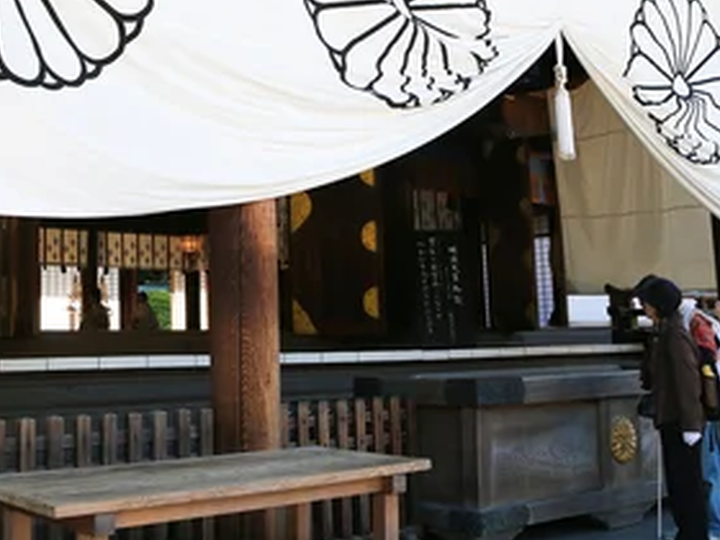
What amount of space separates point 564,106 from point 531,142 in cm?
582

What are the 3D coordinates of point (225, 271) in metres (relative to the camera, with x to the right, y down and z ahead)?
(-0.71, 0.01, 5.03)

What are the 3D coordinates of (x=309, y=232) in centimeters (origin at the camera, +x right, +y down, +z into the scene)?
(-56, -41, 1066)

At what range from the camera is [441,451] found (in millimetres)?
6152

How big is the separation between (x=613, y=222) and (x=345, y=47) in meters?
5.65

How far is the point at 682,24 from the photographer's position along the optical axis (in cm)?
711

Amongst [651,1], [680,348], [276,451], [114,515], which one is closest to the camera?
[114,515]

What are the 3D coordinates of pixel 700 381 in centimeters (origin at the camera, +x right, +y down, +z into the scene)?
(186, 60, 574)

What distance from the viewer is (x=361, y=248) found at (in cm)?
1069

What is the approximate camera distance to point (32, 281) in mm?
9116

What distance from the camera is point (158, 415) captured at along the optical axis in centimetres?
488

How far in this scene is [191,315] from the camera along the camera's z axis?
436 inches

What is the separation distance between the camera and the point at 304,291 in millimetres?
10522

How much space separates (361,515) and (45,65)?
138 inches

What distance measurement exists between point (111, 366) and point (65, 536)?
10.4 ft

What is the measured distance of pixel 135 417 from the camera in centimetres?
482

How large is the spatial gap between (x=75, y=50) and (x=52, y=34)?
0.38 feet

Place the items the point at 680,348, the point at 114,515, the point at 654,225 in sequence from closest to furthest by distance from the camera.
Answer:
the point at 114,515 → the point at 680,348 → the point at 654,225

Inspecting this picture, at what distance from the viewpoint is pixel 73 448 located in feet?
15.1

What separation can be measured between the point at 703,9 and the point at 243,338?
457cm

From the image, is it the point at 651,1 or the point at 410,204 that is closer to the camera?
the point at 651,1

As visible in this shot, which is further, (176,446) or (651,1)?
(651,1)

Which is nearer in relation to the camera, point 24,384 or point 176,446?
point 176,446
